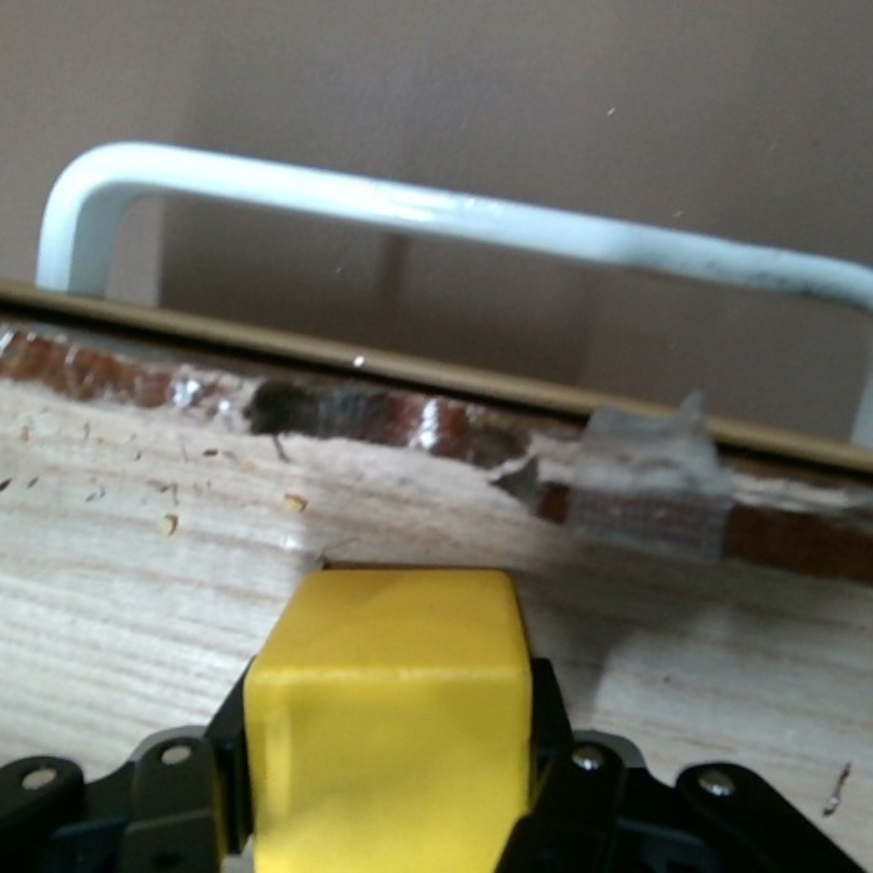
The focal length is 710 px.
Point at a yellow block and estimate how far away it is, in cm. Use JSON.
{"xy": [388, 682], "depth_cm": 13.0}
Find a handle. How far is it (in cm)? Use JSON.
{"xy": [113, 173], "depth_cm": 13.1}
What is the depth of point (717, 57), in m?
0.244
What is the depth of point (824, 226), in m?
0.249
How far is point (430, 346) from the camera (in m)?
0.278
